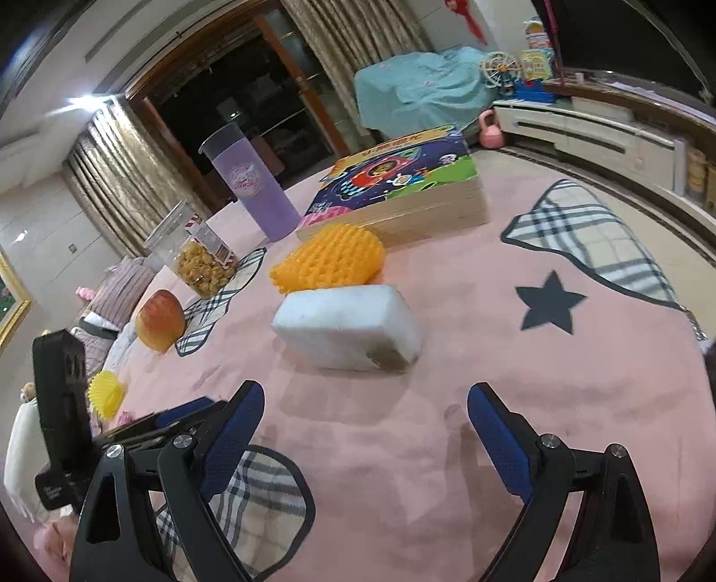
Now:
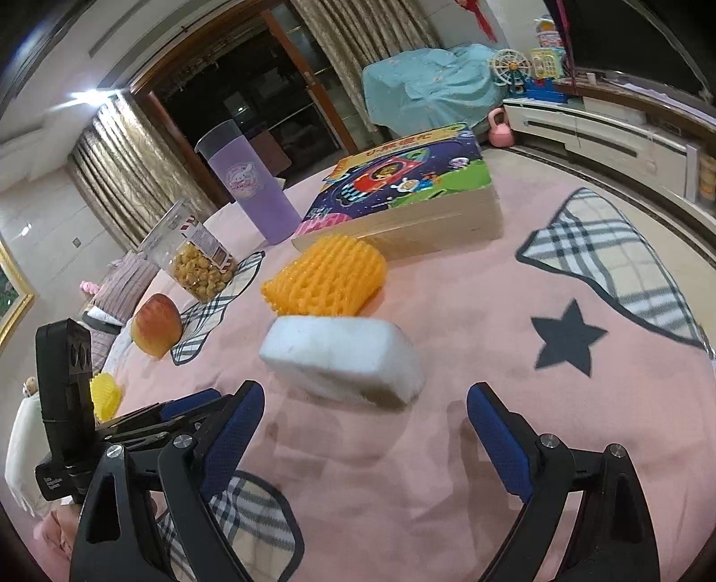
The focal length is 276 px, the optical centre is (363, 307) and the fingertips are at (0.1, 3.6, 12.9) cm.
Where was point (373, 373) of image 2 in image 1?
[379, 329]
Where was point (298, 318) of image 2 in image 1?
[308, 292]
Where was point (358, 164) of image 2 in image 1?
[355, 163]
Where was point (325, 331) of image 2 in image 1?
[334, 298]
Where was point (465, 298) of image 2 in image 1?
[455, 274]
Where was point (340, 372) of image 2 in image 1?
[350, 330]
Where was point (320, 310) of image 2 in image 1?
[327, 285]
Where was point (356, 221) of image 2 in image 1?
[356, 212]
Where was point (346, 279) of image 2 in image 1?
[349, 260]
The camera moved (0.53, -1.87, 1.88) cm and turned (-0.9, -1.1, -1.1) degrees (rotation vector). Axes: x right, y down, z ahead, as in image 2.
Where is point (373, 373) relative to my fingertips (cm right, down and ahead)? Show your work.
Same point in image 1: (379, 329)
Lens distortion: small
With the camera's turn undone = (379, 329) rotated by (0.9, 1.1, 1.1) degrees = (384, 325)
Shift in y = 325 - 373 = -48 px
Pixels from centre = 325 - 307 = 18 px
Depth = (focal length * move down - pixels from centre * move ahead) / shift = (276 * (-1.87) - 18 * 1.88) / (-48) = (-516.12 - 33.84) / (-48) = -549.96 / (-48) = 11.5 cm
Right of the camera = (x - centre x) * depth / focal length = (373 - 363) * 11.5 / 276 = 0.4 cm
Down from the camera = (y - centre y) * depth / focal length = (373 - 307) * 11.5 / 276 = 2.8 cm
From the fingertips = (right, down, depth) - fingertips = (0.4, 2.8, 11.5) - (0.1, 3.6, 12.9) = (0.3, -0.8, -1.4) cm
Would the fingertips close on that exact spot? maybe
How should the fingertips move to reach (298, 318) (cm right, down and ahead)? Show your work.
Same point in image 1: (308, 292)
Lens distortion: small
With the camera's turn undone = (308, 292) rotated by (0.9, 1.1, 1.1) degrees = (314, 287)
Shift in y = 287 - 318 = -31 px
Pixels from centre = 287 - 307 = -20 px
Depth = (focal length * move down - pixels from centre * move ahead) / shift = (276 * (-1.87) - (-20) * 1.88) / (-31) = (-516.12 - (-37.6)) / (-31) = -478.52 / (-31) = 15.4 cm
Right of the camera = (x - centre x) * depth / focal length = (298 - 363) * 15.4 / 276 = -3.6 cm
Down from the camera = (y - centre y) * depth / focal length = (318 - 307) * 15.4 / 276 = 0.6 cm
From the fingertips = (right, down, depth) - fingertips = (-3.6, 0.6, 15.4) - (0.1, 3.6, 12.9) = (-3.7, -3.0, 2.5) cm
Would the fingertips close on that exact spot? no
